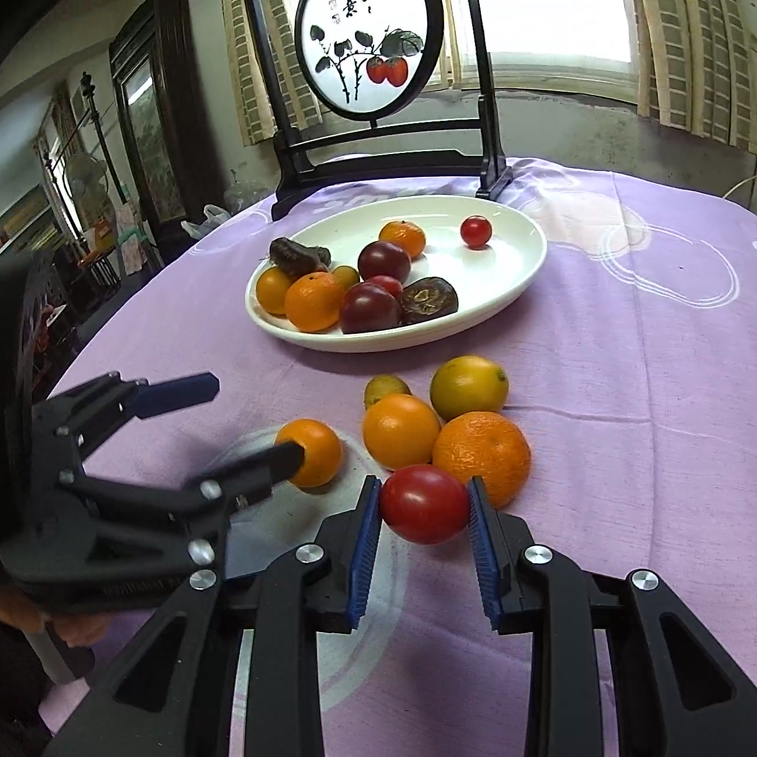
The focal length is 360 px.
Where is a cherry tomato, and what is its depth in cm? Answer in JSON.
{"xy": [424, 505], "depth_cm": 10.7}
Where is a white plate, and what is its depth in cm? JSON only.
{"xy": [489, 278], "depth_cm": 27.6}
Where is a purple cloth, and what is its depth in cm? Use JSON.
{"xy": [690, 402], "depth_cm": 17.5}
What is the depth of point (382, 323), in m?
0.21
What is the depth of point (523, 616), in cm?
6.4
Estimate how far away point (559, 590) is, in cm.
6.3
